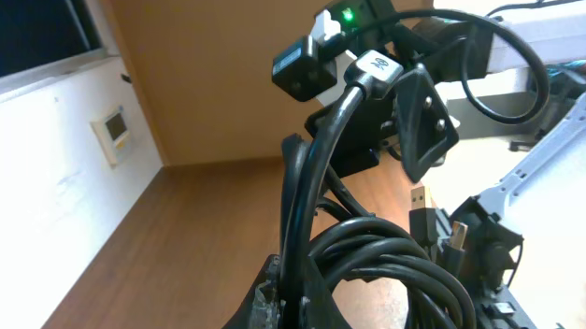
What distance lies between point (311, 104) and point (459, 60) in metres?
0.668

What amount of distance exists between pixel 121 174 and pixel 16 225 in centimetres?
30.7

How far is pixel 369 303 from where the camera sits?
1.695ft

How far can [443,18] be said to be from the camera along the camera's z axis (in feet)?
0.984

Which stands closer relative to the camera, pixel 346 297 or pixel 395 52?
pixel 395 52

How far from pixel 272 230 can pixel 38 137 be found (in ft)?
1.639

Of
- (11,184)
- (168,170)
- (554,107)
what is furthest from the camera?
(554,107)

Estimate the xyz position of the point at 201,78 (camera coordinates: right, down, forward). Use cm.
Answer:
(-27.4, -25.9, 91.1)

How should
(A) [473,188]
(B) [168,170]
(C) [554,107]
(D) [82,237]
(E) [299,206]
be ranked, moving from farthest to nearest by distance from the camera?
1. (C) [554,107]
2. (A) [473,188]
3. (B) [168,170]
4. (D) [82,237]
5. (E) [299,206]

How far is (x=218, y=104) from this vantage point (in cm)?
94.9

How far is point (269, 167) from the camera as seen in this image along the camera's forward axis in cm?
96.5

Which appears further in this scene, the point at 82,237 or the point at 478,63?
the point at 82,237

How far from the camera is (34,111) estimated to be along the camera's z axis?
22.63 inches

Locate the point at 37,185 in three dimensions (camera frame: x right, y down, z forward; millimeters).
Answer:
(-477, 39, 566)

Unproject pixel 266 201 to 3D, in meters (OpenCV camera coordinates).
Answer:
(-0.069, 0.098, 0.808)

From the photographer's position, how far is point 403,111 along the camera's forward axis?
20.3cm

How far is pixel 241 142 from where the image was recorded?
3.319 feet

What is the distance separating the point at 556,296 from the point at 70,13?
2092 millimetres

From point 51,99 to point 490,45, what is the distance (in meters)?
0.758

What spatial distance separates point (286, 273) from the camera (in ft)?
0.260

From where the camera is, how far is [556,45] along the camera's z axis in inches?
11.64

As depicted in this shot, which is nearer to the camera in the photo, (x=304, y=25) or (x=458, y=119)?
(x=304, y=25)

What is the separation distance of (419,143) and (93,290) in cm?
68.4
